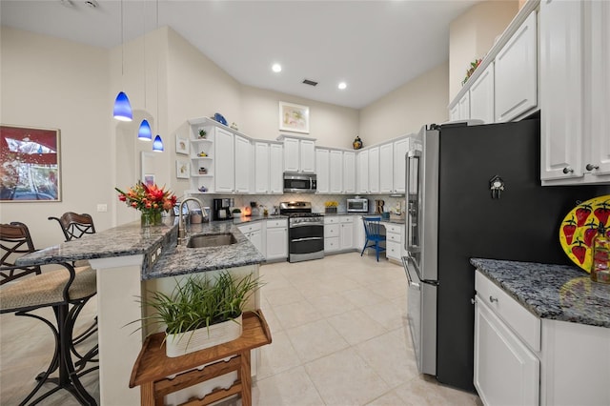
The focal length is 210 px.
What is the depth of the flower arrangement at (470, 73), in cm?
230.9
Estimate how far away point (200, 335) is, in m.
1.013
